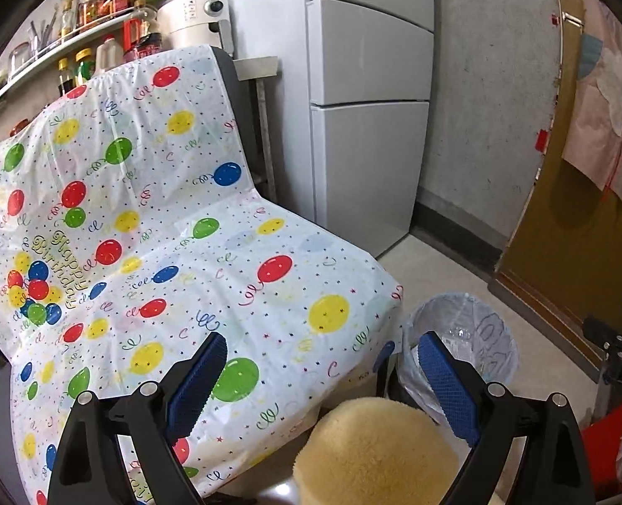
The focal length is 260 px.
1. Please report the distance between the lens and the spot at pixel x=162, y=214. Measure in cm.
40.7 cm
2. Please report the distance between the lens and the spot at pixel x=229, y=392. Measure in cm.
21.0 cm
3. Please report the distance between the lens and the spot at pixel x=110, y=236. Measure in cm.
34.9 cm
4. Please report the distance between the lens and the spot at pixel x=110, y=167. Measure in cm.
31.3 cm
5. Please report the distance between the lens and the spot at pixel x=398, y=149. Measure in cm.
72.9 cm
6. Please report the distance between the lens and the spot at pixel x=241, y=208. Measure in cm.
47.5 cm
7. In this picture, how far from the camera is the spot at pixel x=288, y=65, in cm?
49.4 cm
